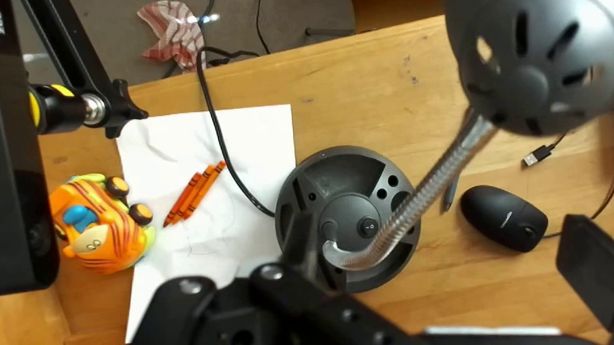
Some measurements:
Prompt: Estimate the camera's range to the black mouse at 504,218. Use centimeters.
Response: Its depth is about 52.7 cm.

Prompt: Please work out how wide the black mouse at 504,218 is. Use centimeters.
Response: 6.0 cm, roughly.

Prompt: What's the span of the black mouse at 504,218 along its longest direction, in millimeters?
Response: Roughly 106 mm.

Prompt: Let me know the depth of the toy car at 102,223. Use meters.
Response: Its depth is about 0.510 m.

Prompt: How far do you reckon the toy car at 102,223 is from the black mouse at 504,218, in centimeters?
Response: Estimated: 45.8 cm.

